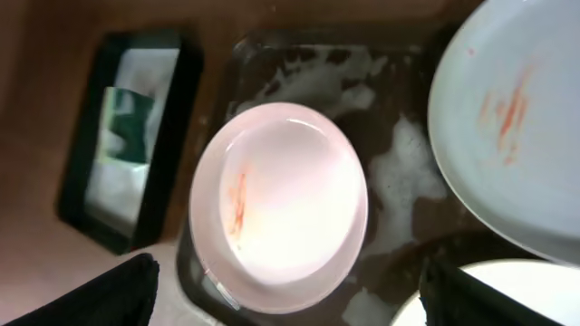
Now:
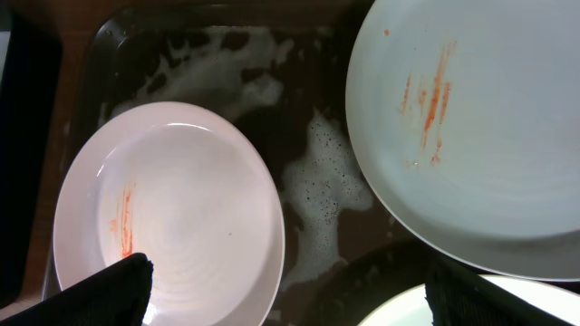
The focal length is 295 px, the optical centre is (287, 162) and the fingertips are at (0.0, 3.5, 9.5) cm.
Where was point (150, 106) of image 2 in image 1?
[267, 105]
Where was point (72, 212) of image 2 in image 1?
[204, 182]
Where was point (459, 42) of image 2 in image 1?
[542, 60]
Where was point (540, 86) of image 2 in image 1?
out of view
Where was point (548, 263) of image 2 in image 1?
out of view
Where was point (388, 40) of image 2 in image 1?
[472, 59]
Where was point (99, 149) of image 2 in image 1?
[225, 137]
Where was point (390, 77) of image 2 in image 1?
[470, 89]
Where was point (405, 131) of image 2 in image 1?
[481, 135]
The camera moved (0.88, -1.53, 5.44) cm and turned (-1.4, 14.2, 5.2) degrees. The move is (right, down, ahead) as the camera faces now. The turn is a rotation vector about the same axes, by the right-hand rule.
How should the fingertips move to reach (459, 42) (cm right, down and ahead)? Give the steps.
Same point in image 1: (542, 60)
Lens distortion: small
Corrected for the turn = (542, 60) rotated by (1.4, -14.2, -5.2) degrees = (428, 52)
Disparity in x = 428 − 459 = -31 px
Pixels from centre = 428 − 287 = 141 px
Depth = (focal length × move right − pixels from centre × move ahead) / disparity = (295 × 0.88 − 141 × 5.44) / (-31) = (259.6 − 767.04) / (-31) = -507.44 / (-31) = 16.4 cm
Right of the camera ≈ 9.7 cm
Down from the camera ≈ -6.8 cm
From the fingertips = (right, down, depth) − fingertips = (9.7, -6.8, 16.4) − (0.0, 3.5, 9.5) = (9.7, -10.3, 6.9) cm
Between the fingers? no
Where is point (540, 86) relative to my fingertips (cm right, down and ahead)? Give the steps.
Same point in image 1: out of view, so can't triangulate
Depth ≈ 15.9 cm
Right of the camera ≈ 13.8 cm
Down from the camera ≈ -4.1 cm
From the fingertips = (right, down, depth) − fingertips = (13.8, -4.1, 15.9) − (0.0, 3.5, 9.5) = (13.8, -7.6, 6.4) cm
Between the fingers? no
